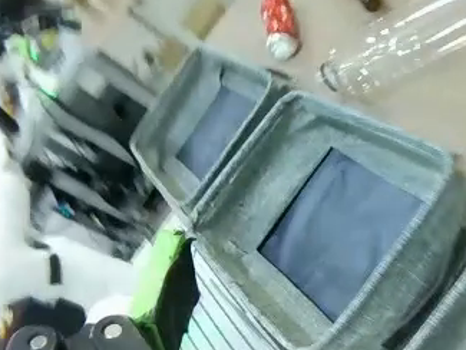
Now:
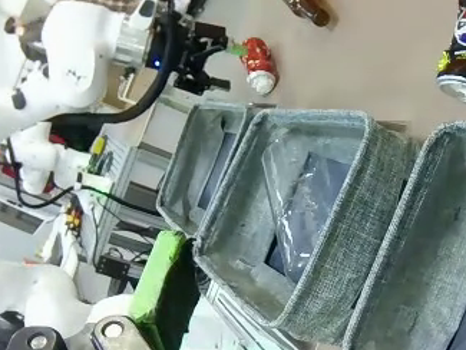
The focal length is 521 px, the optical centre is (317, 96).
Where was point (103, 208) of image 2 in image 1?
[45, 110]
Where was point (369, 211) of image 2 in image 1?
[425, 253]
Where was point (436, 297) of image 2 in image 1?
out of view
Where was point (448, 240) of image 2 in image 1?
out of view
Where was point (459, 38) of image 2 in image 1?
out of view
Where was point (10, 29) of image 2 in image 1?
out of view
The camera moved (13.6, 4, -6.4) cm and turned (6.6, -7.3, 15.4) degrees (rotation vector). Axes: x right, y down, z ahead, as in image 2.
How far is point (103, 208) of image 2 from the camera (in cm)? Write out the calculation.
Match in image 1: (45, 110)
Lens distortion: too large to triangulate
Depth ~ 218.3 cm
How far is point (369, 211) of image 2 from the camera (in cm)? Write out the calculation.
Match in image 1: (425, 253)
Lens distortion: too large to triangulate
Depth ~ 45.2 cm
